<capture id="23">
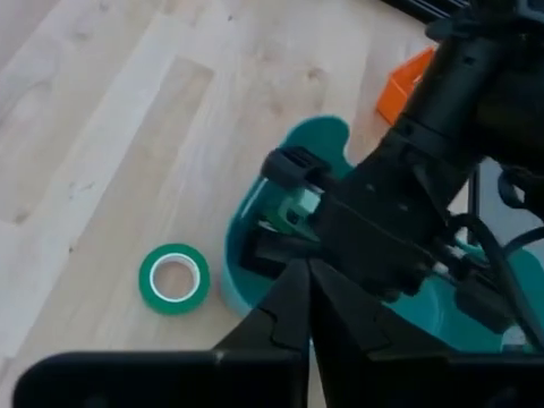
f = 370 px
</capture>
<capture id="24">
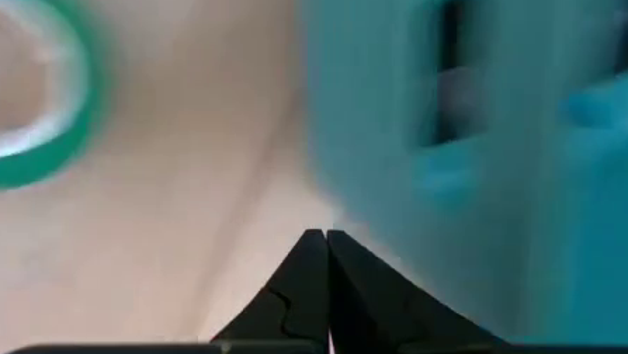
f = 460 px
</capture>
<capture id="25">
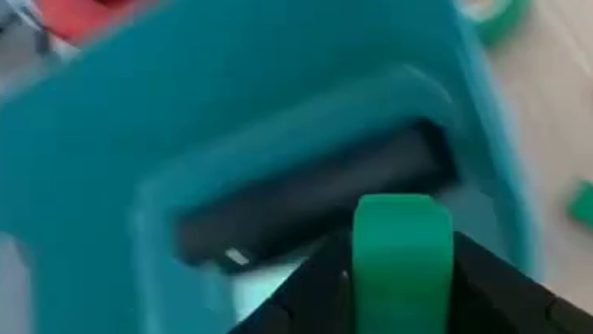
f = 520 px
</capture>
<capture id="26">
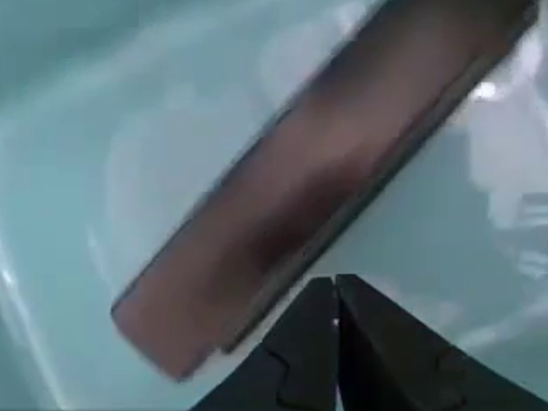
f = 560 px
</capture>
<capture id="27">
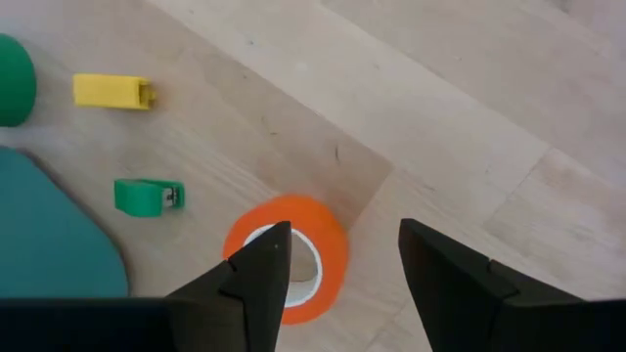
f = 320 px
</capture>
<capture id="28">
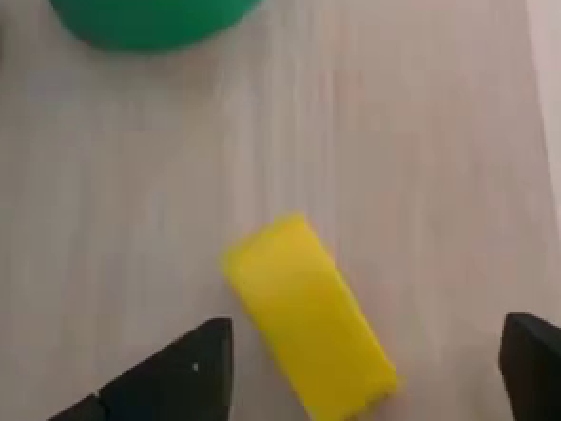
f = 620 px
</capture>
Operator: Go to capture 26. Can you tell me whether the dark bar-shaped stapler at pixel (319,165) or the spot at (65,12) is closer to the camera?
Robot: The dark bar-shaped stapler at pixel (319,165)
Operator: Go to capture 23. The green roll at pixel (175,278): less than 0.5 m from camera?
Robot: Yes
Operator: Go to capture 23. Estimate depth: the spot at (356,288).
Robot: About 0.084 m
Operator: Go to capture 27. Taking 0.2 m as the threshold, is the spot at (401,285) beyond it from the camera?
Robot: No
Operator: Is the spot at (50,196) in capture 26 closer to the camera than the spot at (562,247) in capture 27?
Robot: No
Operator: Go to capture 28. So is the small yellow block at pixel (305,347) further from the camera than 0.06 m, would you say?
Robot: Yes
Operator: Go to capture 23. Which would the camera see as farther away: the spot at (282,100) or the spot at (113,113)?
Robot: The spot at (282,100)
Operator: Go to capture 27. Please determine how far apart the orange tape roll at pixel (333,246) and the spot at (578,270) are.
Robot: About 0.112 m
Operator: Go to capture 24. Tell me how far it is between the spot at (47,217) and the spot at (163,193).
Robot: About 0.039 m
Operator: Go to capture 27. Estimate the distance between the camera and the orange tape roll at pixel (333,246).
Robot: About 0.148 m
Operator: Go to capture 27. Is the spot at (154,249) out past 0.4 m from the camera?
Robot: No
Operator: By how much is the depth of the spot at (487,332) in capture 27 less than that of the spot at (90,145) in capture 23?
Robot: 0.302 m
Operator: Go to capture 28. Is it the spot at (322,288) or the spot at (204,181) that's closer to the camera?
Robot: The spot at (322,288)
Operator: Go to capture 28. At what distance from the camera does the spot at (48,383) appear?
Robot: About 0.127 m
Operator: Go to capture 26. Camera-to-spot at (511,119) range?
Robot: About 0.179 m
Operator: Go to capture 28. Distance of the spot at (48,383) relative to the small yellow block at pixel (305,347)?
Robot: About 0.057 m
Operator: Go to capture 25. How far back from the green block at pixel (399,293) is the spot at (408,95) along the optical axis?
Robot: About 0.209 m
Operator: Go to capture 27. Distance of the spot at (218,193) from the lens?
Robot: About 0.184 m
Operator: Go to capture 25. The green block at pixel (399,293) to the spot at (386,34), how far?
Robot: About 0.209 m
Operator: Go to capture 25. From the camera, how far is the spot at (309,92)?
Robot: About 0.315 m
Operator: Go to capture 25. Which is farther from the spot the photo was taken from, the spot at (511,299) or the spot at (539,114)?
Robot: The spot at (539,114)
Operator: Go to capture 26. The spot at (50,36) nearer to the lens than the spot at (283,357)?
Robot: No
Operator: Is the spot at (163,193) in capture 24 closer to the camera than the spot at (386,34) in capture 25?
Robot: Yes
